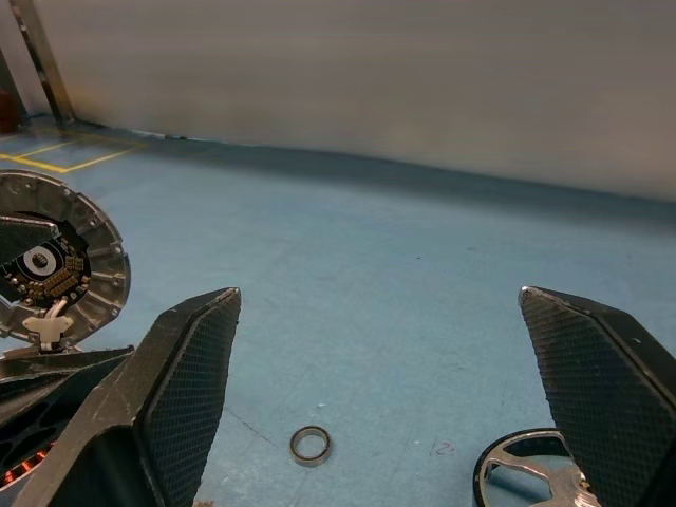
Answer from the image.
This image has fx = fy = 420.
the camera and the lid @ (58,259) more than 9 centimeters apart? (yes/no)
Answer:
Yes.
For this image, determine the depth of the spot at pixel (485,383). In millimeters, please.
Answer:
~232 millimeters.
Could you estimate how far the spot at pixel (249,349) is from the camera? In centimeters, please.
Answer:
~26.8 centimeters.
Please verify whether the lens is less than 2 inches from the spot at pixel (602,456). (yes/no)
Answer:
No.
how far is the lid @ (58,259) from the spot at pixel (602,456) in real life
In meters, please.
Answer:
~0.210 meters.
